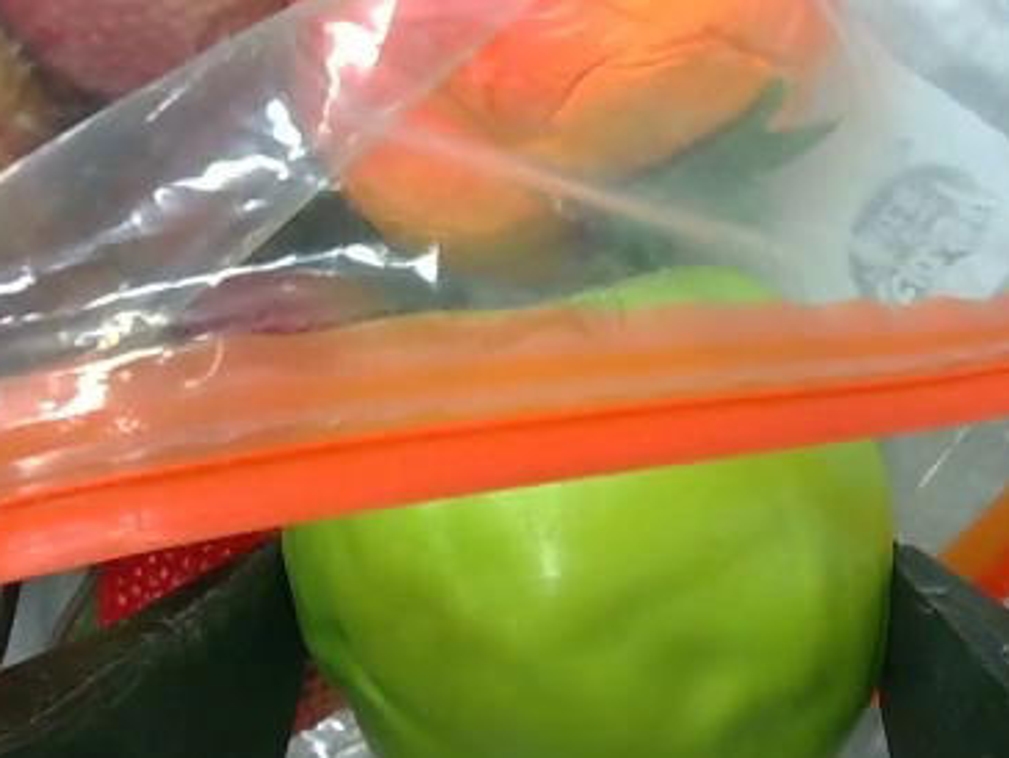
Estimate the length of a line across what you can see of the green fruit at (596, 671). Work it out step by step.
Physical size: about 6.3 cm
Opposite edges: (355, 706), (883, 631)
Apparent size = sqrt((883 - 355)^2 + (706 - 631)^2) = 533 px
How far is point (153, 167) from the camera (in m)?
0.169
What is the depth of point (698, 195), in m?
0.188
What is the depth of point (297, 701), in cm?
15.2
